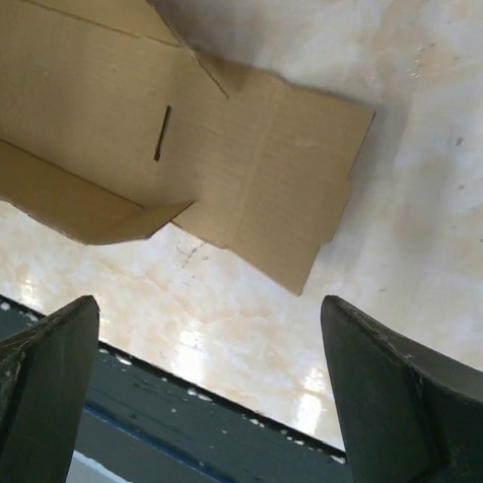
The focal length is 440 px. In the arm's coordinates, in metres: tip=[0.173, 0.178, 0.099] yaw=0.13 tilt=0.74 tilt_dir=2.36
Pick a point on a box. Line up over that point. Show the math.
Box: pixel (127, 133)
Going straight down, the gripper lands at: (298, 236)
Gap right in the image: about -0.103 m
Gap up in the image: about 0.047 m
Image right, in the arm's axes = (cos(yaw), sin(yaw)) = (cos(0.13), sin(0.13)) = (0.992, 0.130)
Image up, in the arm's axes = (-sin(yaw), cos(yaw)) = (-0.130, 0.992)
Move = gap right * image right + gap up * image up = -0.103 * (0.992, 0.130) + 0.047 * (-0.130, 0.992) = (-0.108, 0.033) m
Target = tip + move = (0.173, 0.178) + (-0.108, 0.033) = (0.065, 0.211) m
Distance to move = sqrt((-0.108)^2 + 0.033^2) = 0.113 m
Already lined up (within 0.02 m)? 0.113 >= 0.02, so no
